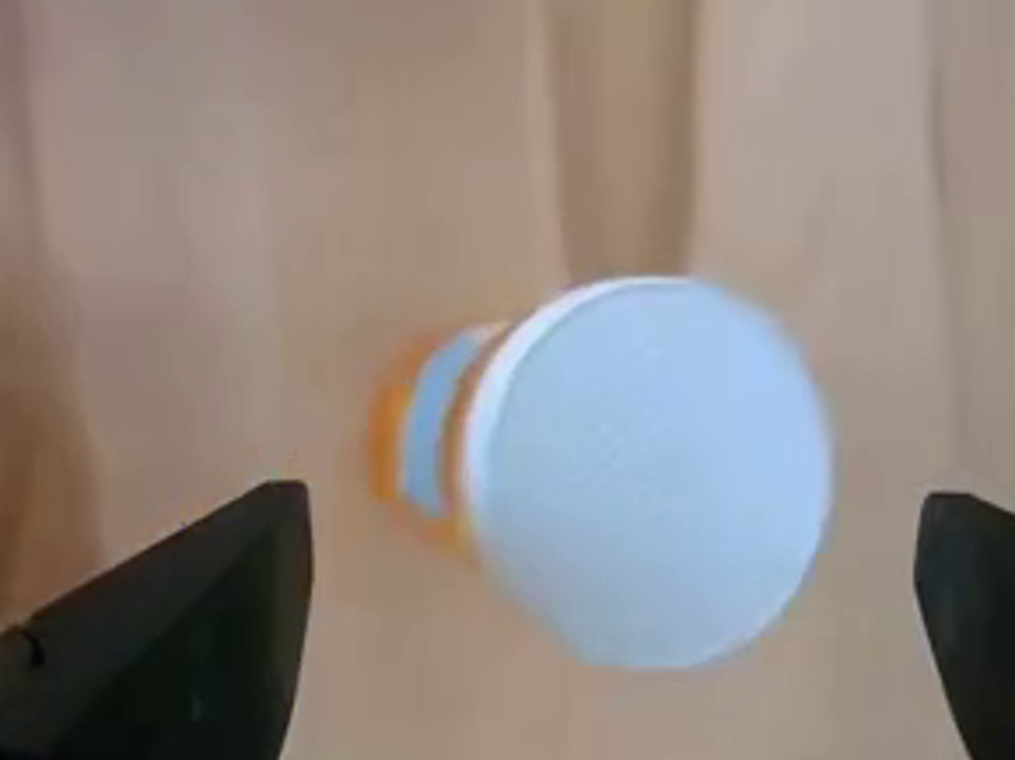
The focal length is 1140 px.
(1) Would you mind estimating how wide the white cap is in cm? A rough figure will do.
Solution: Around 4 cm, I'd say.
